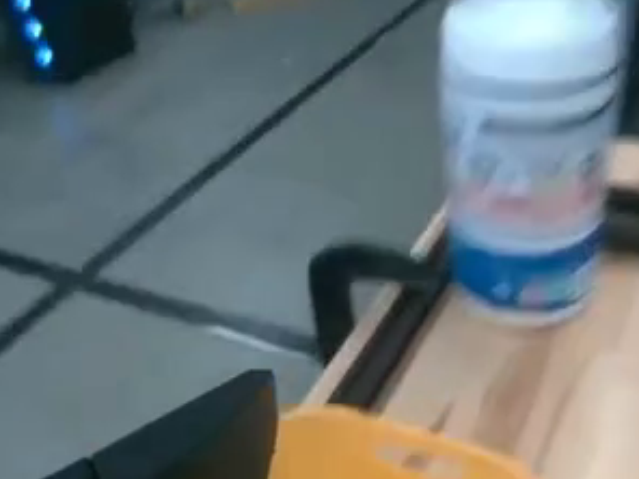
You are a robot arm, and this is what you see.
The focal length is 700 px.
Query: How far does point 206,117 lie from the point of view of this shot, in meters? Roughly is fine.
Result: roughly 3.0 m
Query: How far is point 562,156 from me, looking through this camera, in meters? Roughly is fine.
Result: roughly 0.4 m
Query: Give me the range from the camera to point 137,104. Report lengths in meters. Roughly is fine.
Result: roughly 3.2 m
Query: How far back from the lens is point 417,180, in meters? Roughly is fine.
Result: roughly 2.4 m
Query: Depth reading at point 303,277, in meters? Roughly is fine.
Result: roughly 2.0 m
